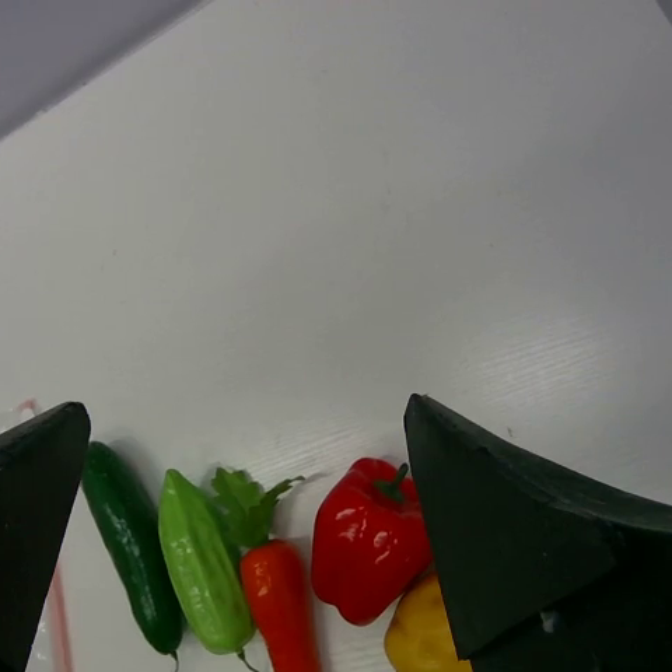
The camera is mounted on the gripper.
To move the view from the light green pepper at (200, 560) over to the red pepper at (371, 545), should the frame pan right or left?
right

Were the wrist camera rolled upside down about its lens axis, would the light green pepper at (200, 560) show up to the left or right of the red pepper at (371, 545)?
right

